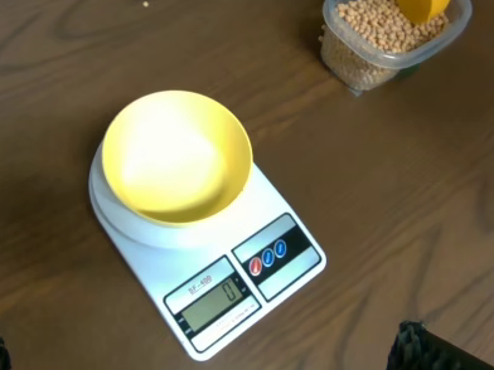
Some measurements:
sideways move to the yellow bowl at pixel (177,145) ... 0.9 in left.
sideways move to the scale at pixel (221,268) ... 0.7 in right.
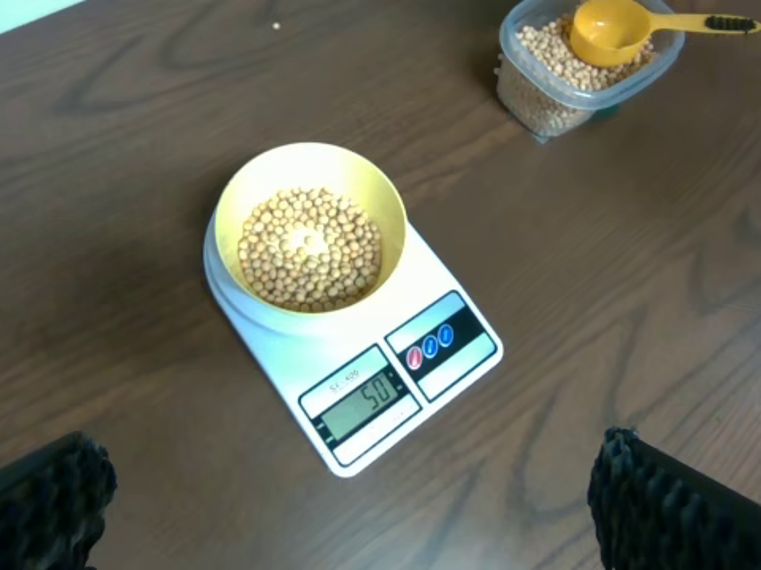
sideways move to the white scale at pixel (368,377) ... 0.3 in right.
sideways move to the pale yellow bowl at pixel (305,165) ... 1.4 in left.
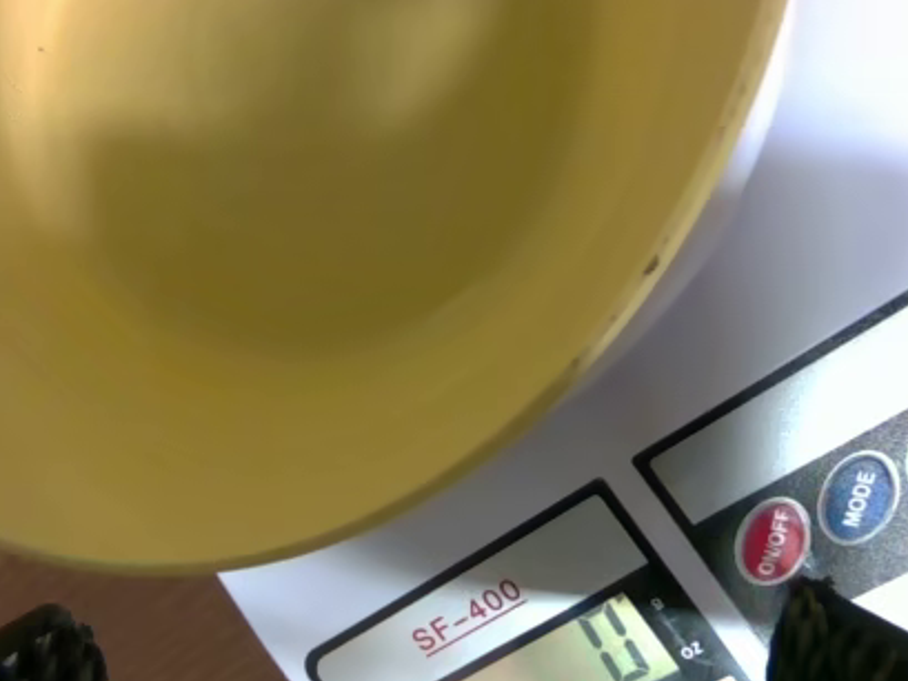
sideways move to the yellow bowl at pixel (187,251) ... 1.4 in left.
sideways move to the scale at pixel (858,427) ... 2.6 in right.
